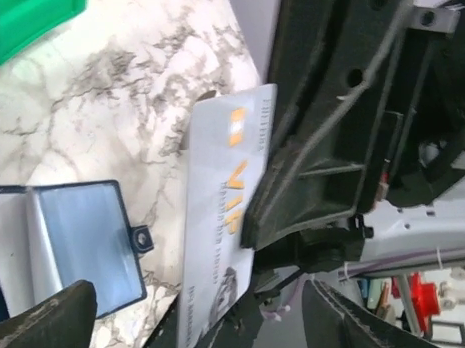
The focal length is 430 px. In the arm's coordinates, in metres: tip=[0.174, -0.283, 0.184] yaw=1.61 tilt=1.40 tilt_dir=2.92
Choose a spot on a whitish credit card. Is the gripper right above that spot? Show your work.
Whitish credit card: at (223, 220)
Spot straight below the gripper: (200, 289)
Offset right in the picture ≈ -0.007 m (as if seen from straight overhead; perspective puts the point's pixel right of the landing spot)
Offset up in the picture ≈ 0.020 m
Picture right, in the arm's axes = (cos(yaw), sin(yaw)) = (cos(1.61), sin(1.61)) = (-0.039, 0.999)
Picture up, in the arm's axes = (-sin(yaw), cos(yaw)) = (-0.999, -0.039)
Move = offset right × picture right + offset up × picture up = -0.007 × (-0.039, 0.999) + 0.020 × (-0.999, -0.039) = (-0.020, -0.008) m
Goal = tip + move = (0.174, -0.283) + (-0.020, -0.008) = (0.154, -0.291) m
Distance to move = √((-0.020)² + (-0.008)²) = 0.022 m
Lined up (within 0.02 m)? 0.022 ≥ 0.02, so no
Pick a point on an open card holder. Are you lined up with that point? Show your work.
Open card holder: at (94, 245)
Spot straight below the gripper: (200, 289)
Offset right in the picture ≈ 0.083 m (as if seen from straight overhead; perspective puts the point's pixel left of the landing spot)
Offset up in the picture ≈ 0.078 m
Picture right, in the arm's axes = (cos(yaw), sin(yaw)) = (cos(1.61), sin(1.61)) = (-0.039, 0.999)
Picture up, in the arm's axes = (-sin(yaw), cos(yaw)) = (-0.999, -0.039)
Move = offset right × picture right + offset up × picture up = 0.083 × (-0.039, 0.999) + 0.078 × (-0.999, -0.039) = (-0.081, 0.080) m
Goal = tip + move = (0.174, -0.283) + (-0.081, 0.080) = (0.093, -0.203) m
Distance to move = √((-0.081)² + 0.080²) = 0.114 m
Lined up (within 0.02 m)? 0.114 ≥ 0.02, so no
